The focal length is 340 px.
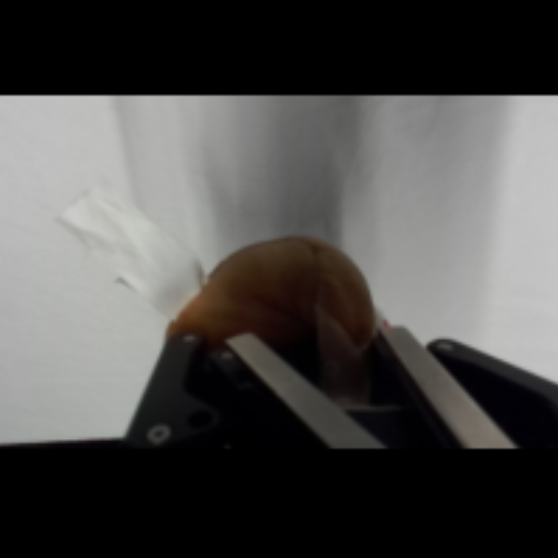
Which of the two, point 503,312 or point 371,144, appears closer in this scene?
point 371,144

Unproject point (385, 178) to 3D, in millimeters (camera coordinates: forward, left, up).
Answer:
(323, -100, 96)

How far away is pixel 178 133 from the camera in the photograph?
309 millimetres

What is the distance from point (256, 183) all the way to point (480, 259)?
23.8 cm

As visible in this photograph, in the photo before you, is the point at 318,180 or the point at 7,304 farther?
the point at 7,304

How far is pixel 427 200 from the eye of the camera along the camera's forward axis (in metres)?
0.33

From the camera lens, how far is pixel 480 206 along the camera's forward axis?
0.33 metres

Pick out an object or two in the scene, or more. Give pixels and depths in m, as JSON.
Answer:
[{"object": "table", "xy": [37, 323], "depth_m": 0.377}]

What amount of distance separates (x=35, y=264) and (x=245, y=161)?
0.25 metres

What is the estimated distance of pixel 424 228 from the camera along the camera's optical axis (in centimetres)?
33.9

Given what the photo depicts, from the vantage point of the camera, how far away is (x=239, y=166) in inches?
12.58

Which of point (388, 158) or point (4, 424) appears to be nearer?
point (388, 158)

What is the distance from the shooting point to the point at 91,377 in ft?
1.31

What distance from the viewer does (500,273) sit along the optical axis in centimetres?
35.4

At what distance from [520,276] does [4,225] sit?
53.1 centimetres

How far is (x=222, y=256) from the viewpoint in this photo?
1.145ft

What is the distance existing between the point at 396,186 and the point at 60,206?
1.088ft

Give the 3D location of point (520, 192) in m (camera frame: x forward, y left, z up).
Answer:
(0.327, -0.227, 0.082)
